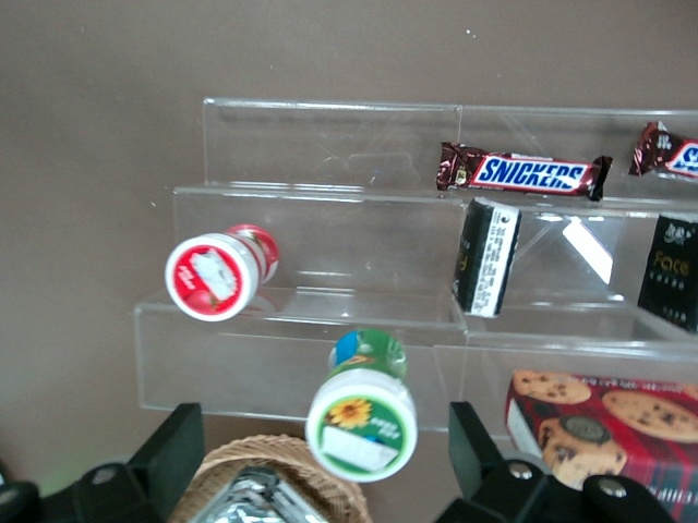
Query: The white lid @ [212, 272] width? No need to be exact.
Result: 6 centimeters
